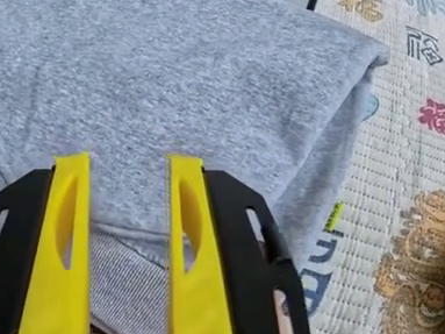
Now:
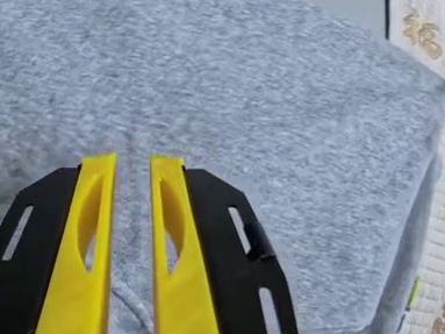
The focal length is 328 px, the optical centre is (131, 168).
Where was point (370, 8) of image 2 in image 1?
out of view
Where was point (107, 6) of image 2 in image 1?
out of view
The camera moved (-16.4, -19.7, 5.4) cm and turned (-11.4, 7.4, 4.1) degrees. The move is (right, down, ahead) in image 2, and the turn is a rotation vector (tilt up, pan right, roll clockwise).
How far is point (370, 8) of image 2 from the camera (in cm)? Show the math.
Same point in image 1: out of view, so can't triangulate
Depth ≈ 39.1 cm
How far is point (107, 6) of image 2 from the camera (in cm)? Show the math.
Same point in image 1: out of view, so can't triangulate
Depth ≈ 36.9 cm
